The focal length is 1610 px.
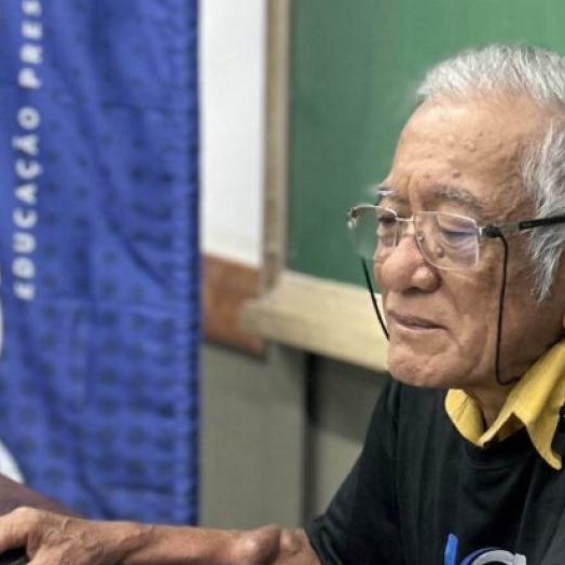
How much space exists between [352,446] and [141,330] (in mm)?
424

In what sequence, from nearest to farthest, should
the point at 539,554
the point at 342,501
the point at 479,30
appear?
the point at 539,554, the point at 342,501, the point at 479,30

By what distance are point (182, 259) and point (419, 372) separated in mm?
1179

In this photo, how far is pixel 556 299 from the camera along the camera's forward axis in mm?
1380

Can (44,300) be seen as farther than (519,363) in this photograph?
Yes

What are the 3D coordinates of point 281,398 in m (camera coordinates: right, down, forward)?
(0.00, 0.20, 2.80)

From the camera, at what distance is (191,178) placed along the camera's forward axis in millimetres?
2529

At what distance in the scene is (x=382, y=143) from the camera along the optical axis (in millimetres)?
2554

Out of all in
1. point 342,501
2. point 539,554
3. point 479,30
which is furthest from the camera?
point 479,30

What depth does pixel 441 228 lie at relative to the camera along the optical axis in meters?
1.39

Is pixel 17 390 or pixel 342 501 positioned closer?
pixel 342 501

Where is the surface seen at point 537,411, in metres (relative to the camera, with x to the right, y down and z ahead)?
(0.22, 0.11, 1.36)

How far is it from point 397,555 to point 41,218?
3.78 ft

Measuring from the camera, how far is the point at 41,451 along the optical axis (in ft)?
8.67

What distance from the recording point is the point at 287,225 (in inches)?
109

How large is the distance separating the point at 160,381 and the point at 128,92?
46cm

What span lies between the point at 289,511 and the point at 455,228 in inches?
60.6

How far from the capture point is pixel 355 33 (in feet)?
8.50

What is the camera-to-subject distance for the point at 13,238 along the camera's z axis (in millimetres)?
2588

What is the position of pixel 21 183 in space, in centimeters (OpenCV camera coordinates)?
(-41, -15, 257)

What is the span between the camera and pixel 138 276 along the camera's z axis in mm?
2572

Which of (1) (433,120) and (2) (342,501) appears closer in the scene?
(1) (433,120)

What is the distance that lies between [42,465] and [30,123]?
55cm
